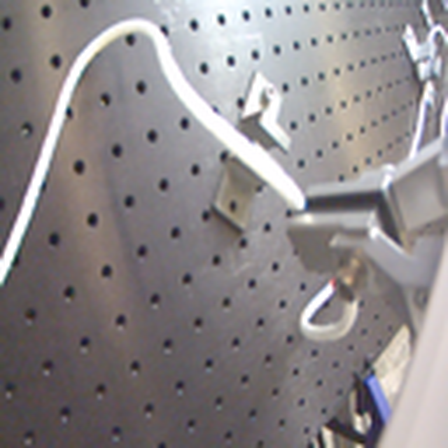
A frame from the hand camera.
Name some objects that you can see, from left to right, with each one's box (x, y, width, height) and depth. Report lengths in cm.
1. metal bracket: [214, 158, 48, 73]; 25.7 cm
2. metal bracket: [238, 74, 52, 76]; 24.3 cm

